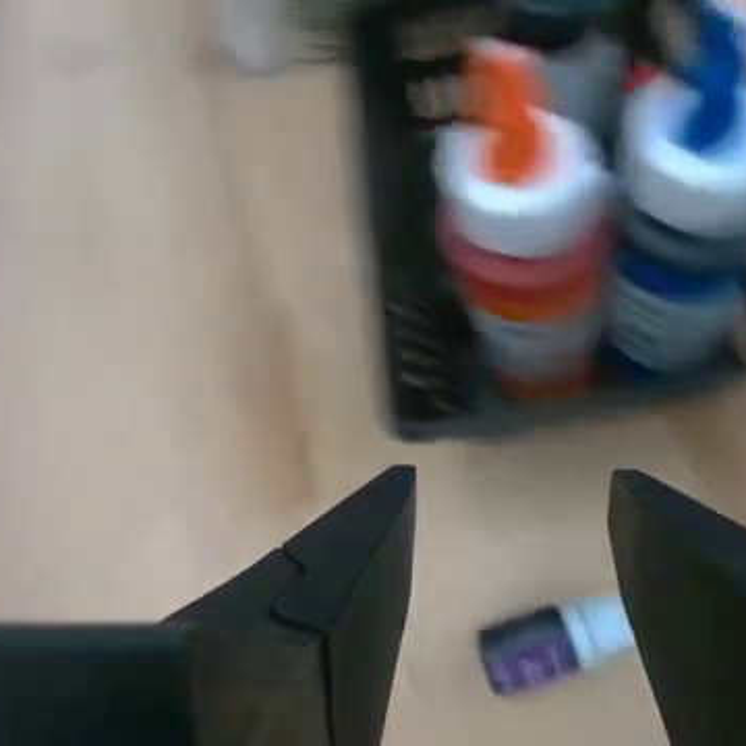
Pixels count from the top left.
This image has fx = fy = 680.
Making a collage where they overlap and the real depth order is kept, which of the blue cap at pixel (713, 73) or the small purple bottle at pixel (554, 643) goes behind?
the small purple bottle

If I push the small purple bottle at pixel (554, 643) from its left side, will it move away from the centre or toward the centre of the photo?
away from the centre

If someone looked at this image through the back of the sheet, on which side of the small purple bottle at pixel (554, 643) would they see the blue cap at pixel (713, 73), right or left?
left

If I add a logo on one half, which half makes it overlap the blue cap at pixel (713, 73), left or right?
right

If the picture were mirrored top-to-bottom, would the blue cap at pixel (713, 73) then sit nearer the top edge than the small purple bottle at pixel (554, 643)?
no

If the camera faces along -z, as in OpenGL, which would have the smaller z coordinate, the blue cap at pixel (713, 73) or the small purple bottle at pixel (554, 643)?
the small purple bottle

